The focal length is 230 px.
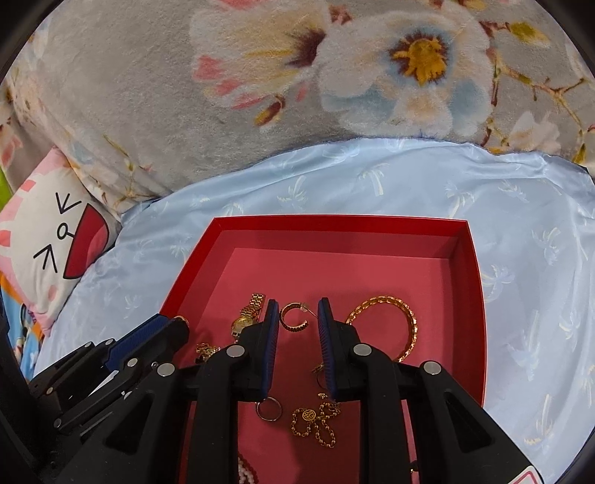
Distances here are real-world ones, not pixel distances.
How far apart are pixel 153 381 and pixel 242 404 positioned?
12.5cm

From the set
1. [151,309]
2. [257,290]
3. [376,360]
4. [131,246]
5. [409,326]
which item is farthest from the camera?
[131,246]

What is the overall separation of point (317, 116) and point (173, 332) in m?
0.276

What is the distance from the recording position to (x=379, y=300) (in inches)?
6.98

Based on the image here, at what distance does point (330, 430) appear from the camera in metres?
0.124

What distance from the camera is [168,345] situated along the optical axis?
110 millimetres

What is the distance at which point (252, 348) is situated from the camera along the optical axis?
0.084 m

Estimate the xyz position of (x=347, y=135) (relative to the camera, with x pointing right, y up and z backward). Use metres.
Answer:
(0.064, 0.153, -0.276)

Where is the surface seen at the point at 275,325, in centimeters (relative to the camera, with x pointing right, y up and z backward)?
(-1.1, -3.5, -10.2)

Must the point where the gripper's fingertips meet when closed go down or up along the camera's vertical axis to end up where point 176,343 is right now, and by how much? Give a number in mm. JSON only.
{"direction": "down", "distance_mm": 21}

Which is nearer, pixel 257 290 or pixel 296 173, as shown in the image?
pixel 257 290

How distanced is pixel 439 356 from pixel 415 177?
181 millimetres

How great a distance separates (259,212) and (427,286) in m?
0.194

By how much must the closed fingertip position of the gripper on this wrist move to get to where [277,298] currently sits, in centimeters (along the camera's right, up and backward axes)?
(-2.0, -0.8, -7.8)

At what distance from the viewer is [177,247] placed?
29.0cm

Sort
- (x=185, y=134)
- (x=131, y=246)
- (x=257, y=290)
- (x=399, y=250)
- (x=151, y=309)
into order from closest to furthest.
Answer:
(x=399, y=250) → (x=257, y=290) → (x=151, y=309) → (x=185, y=134) → (x=131, y=246)

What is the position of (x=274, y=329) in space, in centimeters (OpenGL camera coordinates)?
(-1.1, -3.6, -9.9)

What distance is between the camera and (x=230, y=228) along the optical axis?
24.1 cm

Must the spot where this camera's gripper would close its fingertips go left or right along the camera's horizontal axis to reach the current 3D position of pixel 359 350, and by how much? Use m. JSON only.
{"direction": "right", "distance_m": 0.021}

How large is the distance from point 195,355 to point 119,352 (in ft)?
0.331

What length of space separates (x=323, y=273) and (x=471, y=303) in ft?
0.431

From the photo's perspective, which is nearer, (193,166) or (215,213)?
(215,213)

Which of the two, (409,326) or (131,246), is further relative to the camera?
(131,246)

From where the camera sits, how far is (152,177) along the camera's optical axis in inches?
14.18

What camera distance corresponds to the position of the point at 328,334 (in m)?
0.092

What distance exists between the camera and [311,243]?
22.1 cm

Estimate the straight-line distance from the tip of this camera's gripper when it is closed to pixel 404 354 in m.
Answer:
0.086
